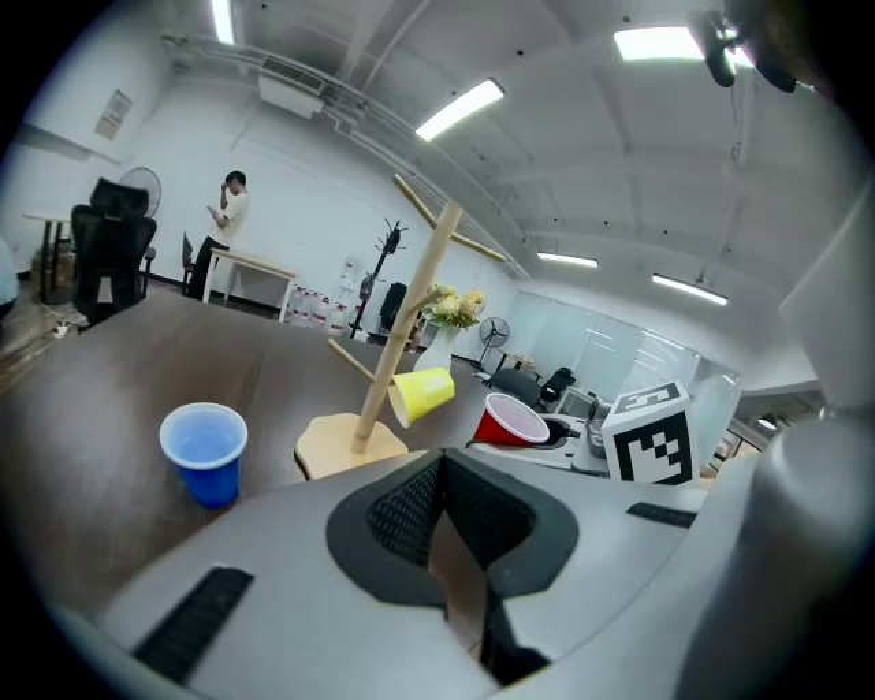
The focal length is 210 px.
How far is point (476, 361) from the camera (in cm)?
527.3
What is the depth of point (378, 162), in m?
2.517
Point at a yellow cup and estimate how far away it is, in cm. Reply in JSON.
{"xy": [414, 393], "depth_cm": 23.6}
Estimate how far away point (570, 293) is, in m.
4.218
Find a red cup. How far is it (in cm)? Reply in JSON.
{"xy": [512, 416], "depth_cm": 22.6}
